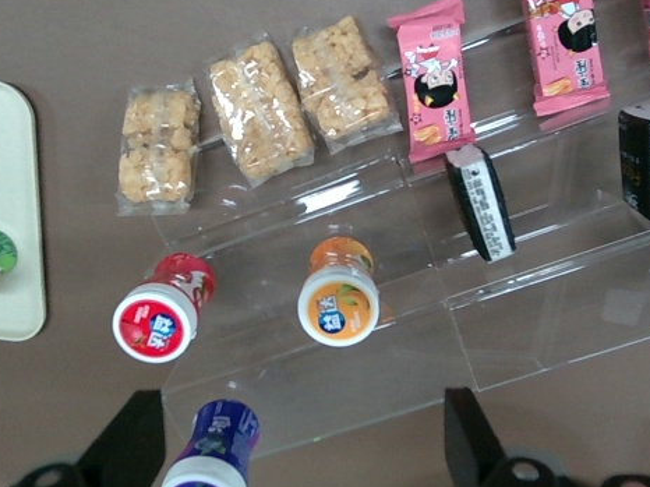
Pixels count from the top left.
- If you stretched a string from the orange-lidded bottle at 339,290 straight to point 622,223, how long would it be? Use metres. No need to be exact.
- 0.30 metres.
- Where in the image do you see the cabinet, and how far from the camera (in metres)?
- Can't see any cabinet.
- Any puffed rice bars in view?
- Yes.
- Kindly provide the distance between point 92,465 and point 64,228. Use metres. No need to be exact.
- 0.49 metres.
- Checking: how far is the red-lidded bottle from my camera right now? Use metres. No need to be exact.
- 0.37 metres.
- Which has the larger depth value, point 335,204 or the blue-lidded bottle?
- Point 335,204.
- Of the two, point 221,98 and point 318,272, which one is farther back?
- Point 221,98.
